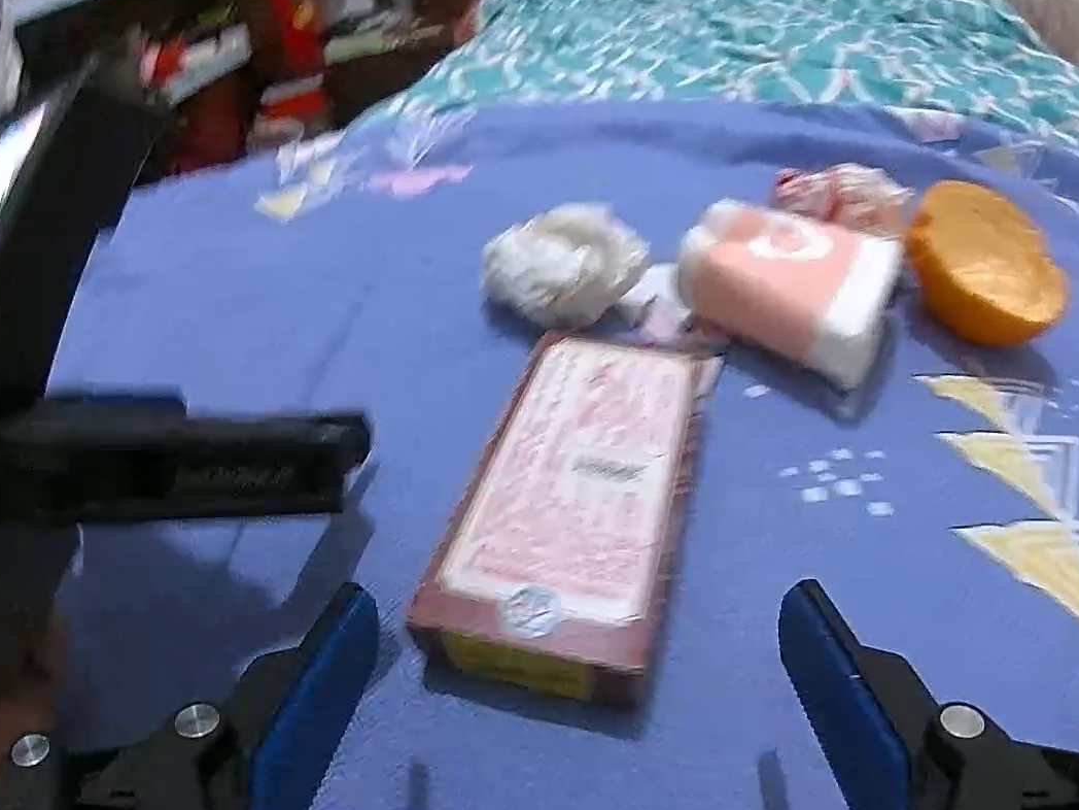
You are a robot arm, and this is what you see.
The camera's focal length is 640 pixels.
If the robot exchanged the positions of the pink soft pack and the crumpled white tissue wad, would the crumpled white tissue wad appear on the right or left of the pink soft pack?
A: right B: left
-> A
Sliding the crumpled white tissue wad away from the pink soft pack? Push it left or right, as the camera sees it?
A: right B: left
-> B
